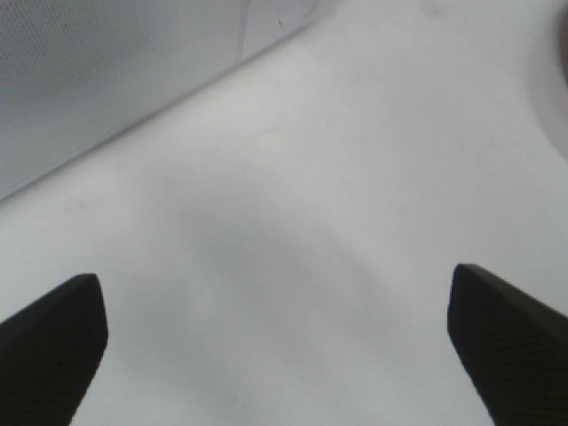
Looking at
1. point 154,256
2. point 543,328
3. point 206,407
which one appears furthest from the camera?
point 154,256

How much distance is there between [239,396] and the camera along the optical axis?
0.242m

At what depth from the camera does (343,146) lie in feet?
0.991

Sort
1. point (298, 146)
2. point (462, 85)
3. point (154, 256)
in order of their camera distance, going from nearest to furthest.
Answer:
point (154, 256), point (298, 146), point (462, 85)

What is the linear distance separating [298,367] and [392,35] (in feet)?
0.814

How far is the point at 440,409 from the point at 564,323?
0.199m

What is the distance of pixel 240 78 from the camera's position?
1.010ft

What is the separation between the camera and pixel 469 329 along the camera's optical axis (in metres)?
0.112

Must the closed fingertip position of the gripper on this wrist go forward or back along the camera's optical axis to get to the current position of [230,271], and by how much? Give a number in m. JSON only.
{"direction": "forward", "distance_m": 0.142}

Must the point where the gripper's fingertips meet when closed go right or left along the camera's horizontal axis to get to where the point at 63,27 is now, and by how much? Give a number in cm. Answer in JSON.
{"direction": "left", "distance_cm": 9.0}

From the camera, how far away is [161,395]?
23.8cm

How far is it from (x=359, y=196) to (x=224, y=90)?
118mm

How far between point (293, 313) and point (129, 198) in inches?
4.80

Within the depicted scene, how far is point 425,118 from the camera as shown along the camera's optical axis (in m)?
0.318

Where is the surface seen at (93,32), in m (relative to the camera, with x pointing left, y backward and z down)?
(0.083, -0.195, -0.071)

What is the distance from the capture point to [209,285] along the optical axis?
10.17 inches

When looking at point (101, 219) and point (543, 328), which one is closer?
point (543, 328)

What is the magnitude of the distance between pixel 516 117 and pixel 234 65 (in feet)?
0.686

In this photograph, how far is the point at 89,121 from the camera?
0.244 m

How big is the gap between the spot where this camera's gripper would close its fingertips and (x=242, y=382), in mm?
145

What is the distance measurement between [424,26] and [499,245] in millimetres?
175

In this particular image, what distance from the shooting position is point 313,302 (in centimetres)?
26.5

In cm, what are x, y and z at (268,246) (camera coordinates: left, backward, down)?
(0.9, -27.1, 3.3)

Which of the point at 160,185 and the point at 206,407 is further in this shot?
the point at 160,185

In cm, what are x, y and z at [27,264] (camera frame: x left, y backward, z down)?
(14.5, -25.1, 4.0)

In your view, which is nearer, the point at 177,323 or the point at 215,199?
the point at 177,323

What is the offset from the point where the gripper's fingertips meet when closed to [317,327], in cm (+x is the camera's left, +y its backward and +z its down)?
(-2.1, -14.0, 4.8)
